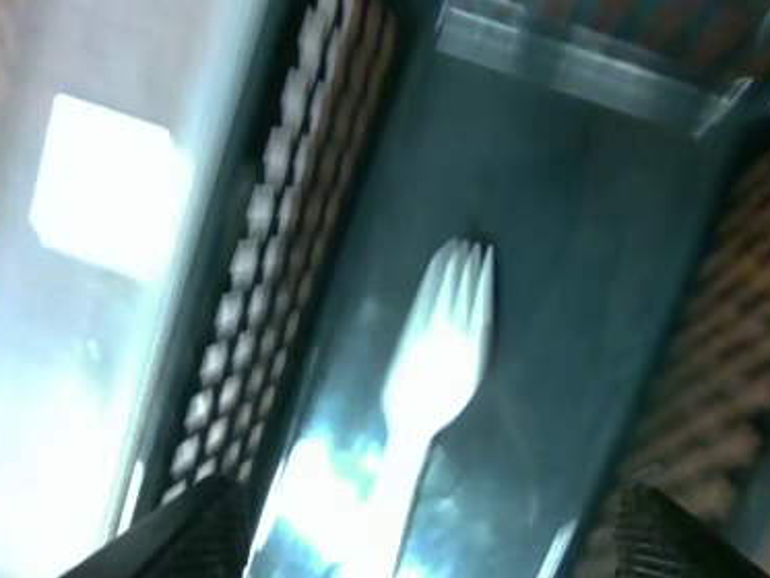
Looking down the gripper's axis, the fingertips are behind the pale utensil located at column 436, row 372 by 0.103 meters.
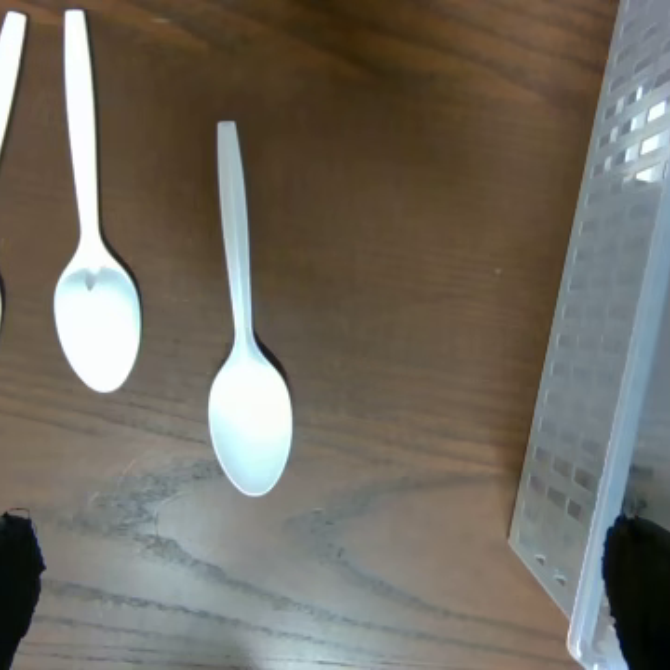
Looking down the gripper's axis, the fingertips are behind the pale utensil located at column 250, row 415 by 0.165 meters.
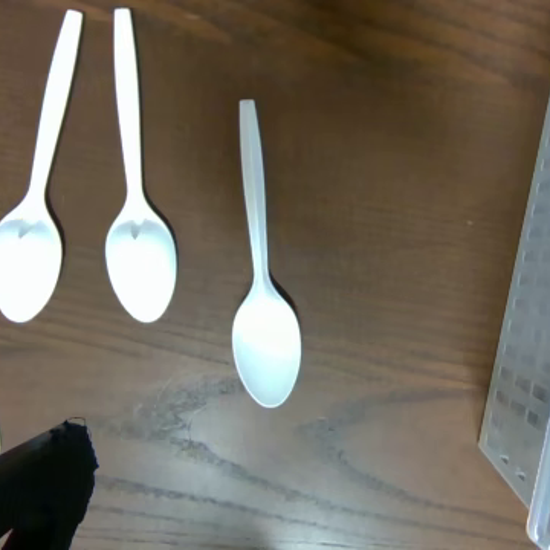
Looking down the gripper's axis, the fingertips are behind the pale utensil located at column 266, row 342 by 0.165 meters.
